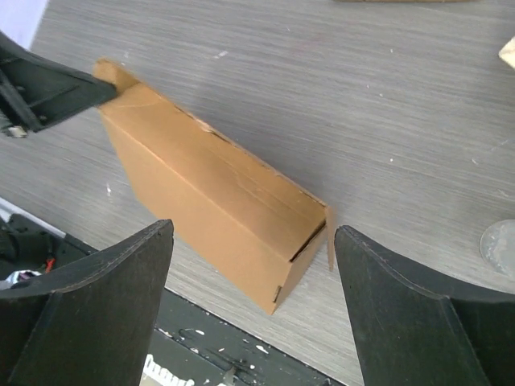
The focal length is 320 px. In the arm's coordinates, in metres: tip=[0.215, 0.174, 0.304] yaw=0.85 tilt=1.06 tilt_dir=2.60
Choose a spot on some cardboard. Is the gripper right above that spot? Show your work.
Cardboard: at (249, 220)
Where the gripper would land: (298, 235)
Offset right in the picture ≈ -0.040 m
Offset up in the picture ≈ 0.012 m
Picture right, in the arm's axes = (cos(yaw), sin(yaw)) = (cos(0.85), sin(0.85)) = (0.660, 0.751)
Picture up, in the arm's axes = (-sin(yaw), cos(yaw)) = (-0.751, 0.660)
Move = offset right × picture right + offset up × picture up = -0.040 × (0.660, 0.751) + 0.012 × (-0.751, 0.660) = (-0.035, -0.022) m
Target = tip + move = (0.215, 0.174) + (-0.035, -0.022) = (0.180, 0.152) m
Distance to move = √((-0.035)² + (-0.022)²) = 0.041 m
Lined up (within 0.02 m)? 0.041 ≥ 0.02, so no
